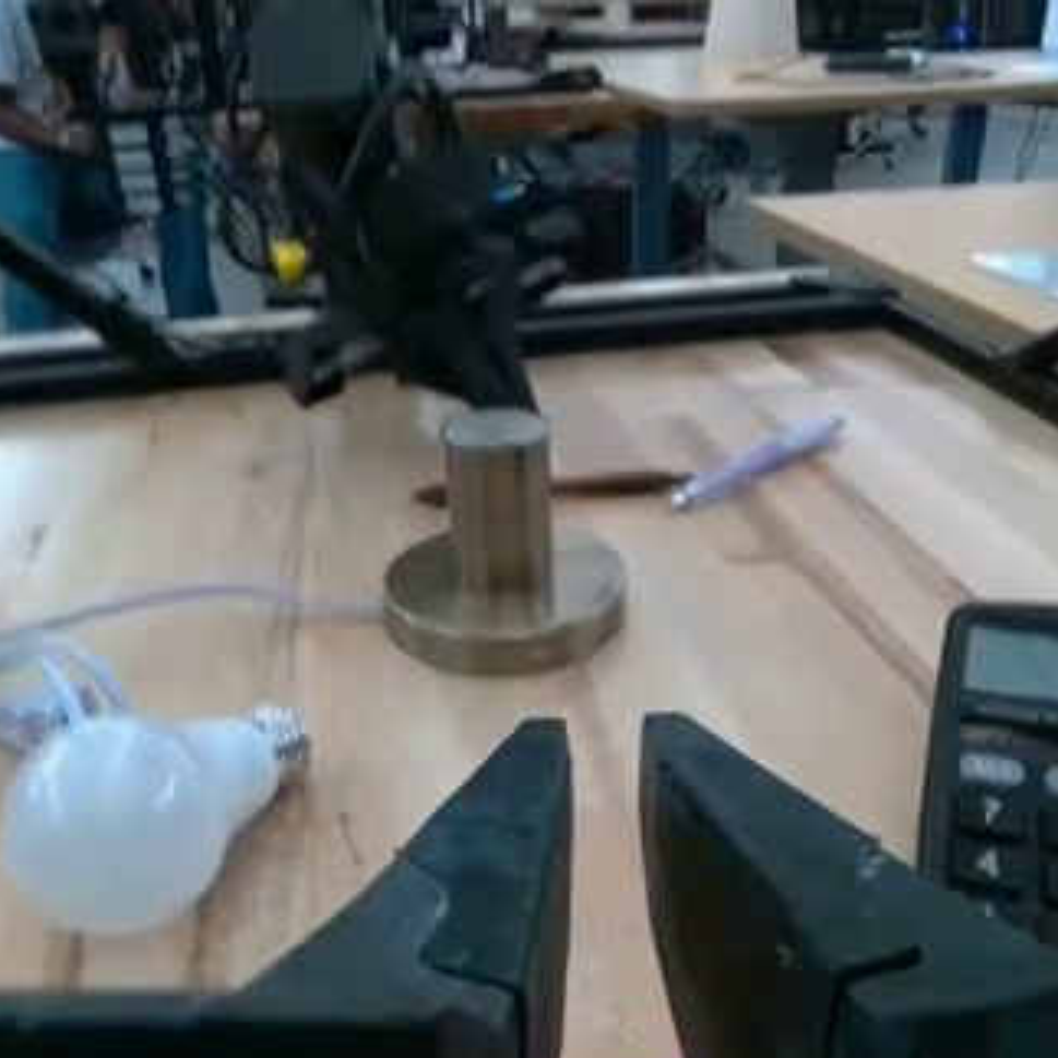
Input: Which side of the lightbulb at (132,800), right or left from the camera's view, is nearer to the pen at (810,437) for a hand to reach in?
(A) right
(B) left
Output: A
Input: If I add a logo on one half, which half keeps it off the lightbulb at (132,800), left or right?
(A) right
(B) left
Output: A
